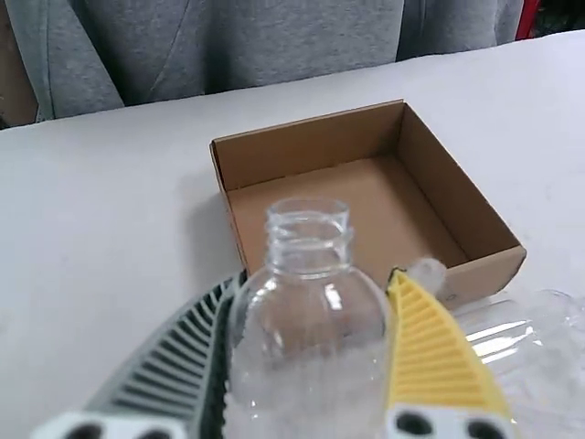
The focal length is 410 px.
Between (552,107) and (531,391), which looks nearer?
(531,391)

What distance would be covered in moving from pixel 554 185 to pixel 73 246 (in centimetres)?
40.2

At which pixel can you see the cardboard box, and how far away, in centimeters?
[457,197], 31.9 centimeters

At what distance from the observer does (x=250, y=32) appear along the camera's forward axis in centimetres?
42.9

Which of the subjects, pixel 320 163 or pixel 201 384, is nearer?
pixel 201 384

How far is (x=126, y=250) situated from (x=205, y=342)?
0.839ft

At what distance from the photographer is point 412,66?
18.68 inches

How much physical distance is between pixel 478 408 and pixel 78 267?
0.309 m

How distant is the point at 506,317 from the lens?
27.0 centimetres

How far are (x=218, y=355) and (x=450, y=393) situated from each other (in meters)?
0.050

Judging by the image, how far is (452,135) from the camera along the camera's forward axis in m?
0.399

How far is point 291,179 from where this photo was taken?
37.8 centimetres

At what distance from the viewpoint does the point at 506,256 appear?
0.835ft

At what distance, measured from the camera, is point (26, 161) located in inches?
15.46

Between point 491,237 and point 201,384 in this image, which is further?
point 491,237

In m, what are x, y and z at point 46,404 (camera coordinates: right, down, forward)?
(-0.148, 0.117, 0.259)

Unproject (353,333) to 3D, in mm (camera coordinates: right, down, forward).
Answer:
(17, 29, 103)

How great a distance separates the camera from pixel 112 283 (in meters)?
0.311

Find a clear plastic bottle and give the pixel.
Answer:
[305, 302]
